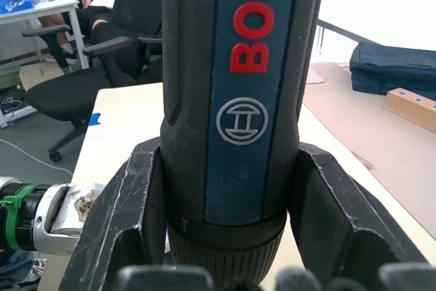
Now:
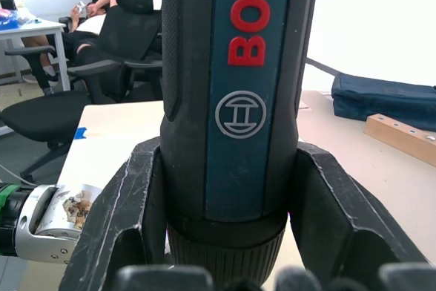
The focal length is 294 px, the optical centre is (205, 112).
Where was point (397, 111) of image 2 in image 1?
[421, 84]
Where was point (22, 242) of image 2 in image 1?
[40, 240]
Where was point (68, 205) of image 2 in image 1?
[79, 204]
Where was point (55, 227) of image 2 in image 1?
[68, 226]
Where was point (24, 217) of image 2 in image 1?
[39, 217]
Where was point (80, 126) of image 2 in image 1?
[94, 112]
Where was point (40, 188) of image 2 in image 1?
[53, 187]
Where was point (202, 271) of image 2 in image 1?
on the gripper
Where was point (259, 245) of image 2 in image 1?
on the gripper
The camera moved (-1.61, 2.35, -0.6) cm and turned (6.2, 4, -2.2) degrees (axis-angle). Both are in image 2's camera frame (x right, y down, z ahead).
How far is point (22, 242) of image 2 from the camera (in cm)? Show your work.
In image 1: (40, 240)
Lens distortion: small
Corrected for the turn = (40, 240) rotated by (-6.2, -4, 2.2) degrees = (-5, 279)
Shift in y = 279 - 242 = 37 px
Pixels from centre = 279 - 112 = 167 px
Depth = (focal length · move down - pixels from centre · move ahead) / shift = (294 · 2.35 - 167 · (-0.6)) / 37 = (690.9 - (-100.2)) / 37 = 791.1 / 37 = 21.4 cm
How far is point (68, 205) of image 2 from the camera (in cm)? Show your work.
In image 1: (79, 204)
Lens distortion: small
Corrected for the turn = (79, 204) rotated by (-6.2, -4, 2.2) degrees = (44, 238)
Shift in y = 238 - 205 = 33 px
Pixels from centre = 238 - 112 = 126 px
Depth = (focal length · move down - pixels from centre · move ahead) / shift = (294 · 2.35 - 126 · (-0.6)) / 33 = (690.9 - (-75.6)) / 33 = 766.5 / 33 = 23.2 cm
